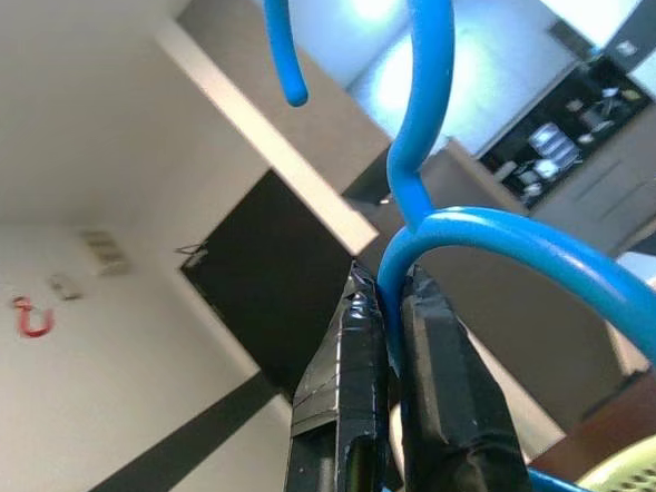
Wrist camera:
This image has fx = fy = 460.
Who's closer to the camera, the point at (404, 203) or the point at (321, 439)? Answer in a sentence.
Between the point at (404, 203) and the point at (321, 439), the one more in the foreground is the point at (321, 439).
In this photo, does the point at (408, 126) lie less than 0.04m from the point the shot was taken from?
no
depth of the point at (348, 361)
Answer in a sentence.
In camera coordinates, the point at (348, 361) has a depth of 0.070m.
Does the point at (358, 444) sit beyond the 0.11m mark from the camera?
no
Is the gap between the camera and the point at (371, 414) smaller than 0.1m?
yes
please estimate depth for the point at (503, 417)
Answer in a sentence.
The point at (503, 417) has a depth from the camera of 0.065m.
